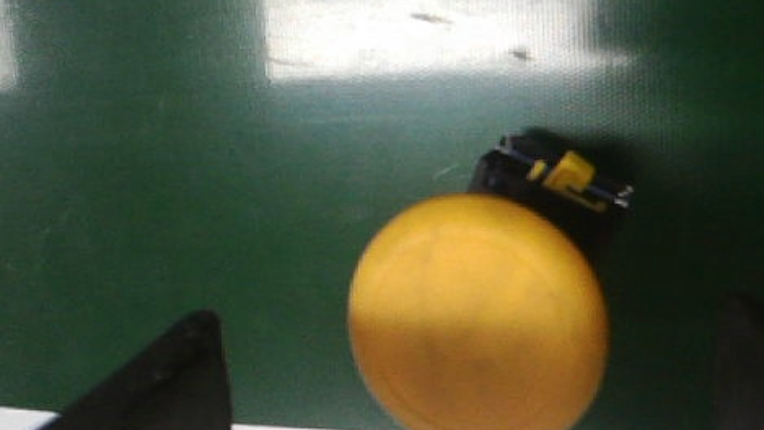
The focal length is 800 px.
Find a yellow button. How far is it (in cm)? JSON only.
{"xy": [478, 313], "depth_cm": 11.5}
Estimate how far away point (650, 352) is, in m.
0.179
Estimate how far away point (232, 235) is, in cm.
20.3
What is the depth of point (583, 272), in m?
0.116
